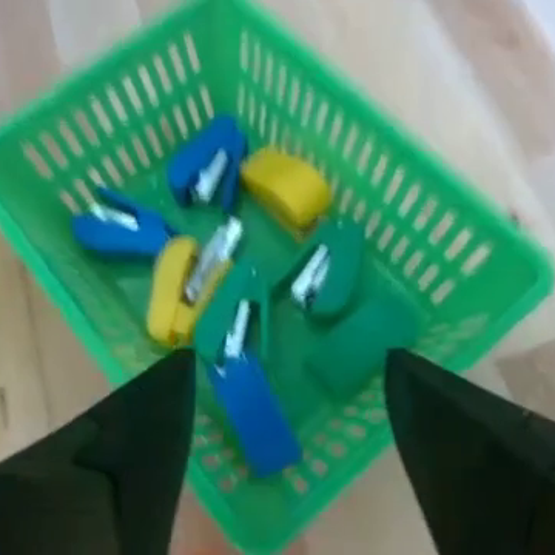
[request] The green bin near 454,216 gets reached by a sideways scan starting at the image centre if the scan goes which way, left or right?
[reply] right
[request] Should a centred tool travel away from or towards the right side of the frame to grab the green bin near 454,216?
[reply] towards
